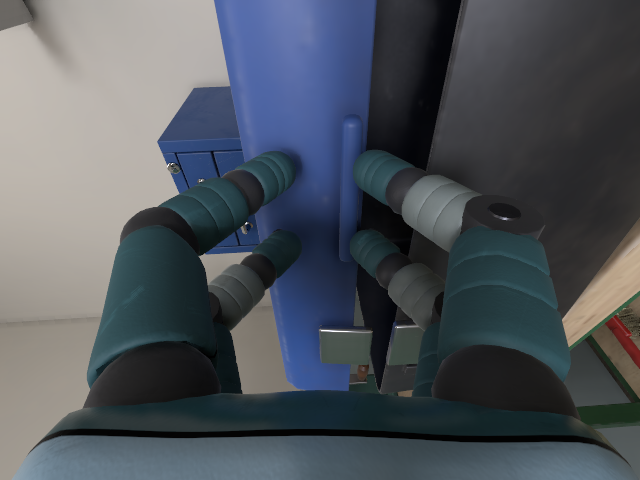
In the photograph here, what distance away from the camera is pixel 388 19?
0.845 ft

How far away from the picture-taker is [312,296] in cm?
17.7

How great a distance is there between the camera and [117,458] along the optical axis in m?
0.031

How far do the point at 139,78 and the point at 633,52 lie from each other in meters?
0.818

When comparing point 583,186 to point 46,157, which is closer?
point 583,186

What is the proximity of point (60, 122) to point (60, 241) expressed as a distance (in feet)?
1.504

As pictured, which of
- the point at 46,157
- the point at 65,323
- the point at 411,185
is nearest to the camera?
the point at 411,185

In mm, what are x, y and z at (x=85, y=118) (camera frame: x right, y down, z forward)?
(-566, -293, 723)

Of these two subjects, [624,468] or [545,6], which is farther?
[545,6]

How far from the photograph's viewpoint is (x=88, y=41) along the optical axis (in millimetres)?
616

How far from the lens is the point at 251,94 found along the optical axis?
0.364ft

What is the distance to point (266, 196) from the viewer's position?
0.103m

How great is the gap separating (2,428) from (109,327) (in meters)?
1.553

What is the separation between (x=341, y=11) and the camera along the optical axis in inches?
3.65

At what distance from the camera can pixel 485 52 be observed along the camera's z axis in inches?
3.92

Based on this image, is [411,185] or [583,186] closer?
[411,185]

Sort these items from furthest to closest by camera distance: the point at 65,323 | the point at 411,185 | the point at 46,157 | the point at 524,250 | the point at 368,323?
the point at 65,323, the point at 46,157, the point at 368,323, the point at 411,185, the point at 524,250

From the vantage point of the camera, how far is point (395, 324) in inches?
7.30

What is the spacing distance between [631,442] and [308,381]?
134.0 cm

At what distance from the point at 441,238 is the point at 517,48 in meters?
0.074

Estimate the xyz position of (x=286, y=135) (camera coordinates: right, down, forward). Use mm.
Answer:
(-13, -42, 119)

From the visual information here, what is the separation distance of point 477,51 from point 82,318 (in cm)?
168.1

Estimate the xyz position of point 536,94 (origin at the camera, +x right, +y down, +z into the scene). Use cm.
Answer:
(8.0, -5.3, 11.0)
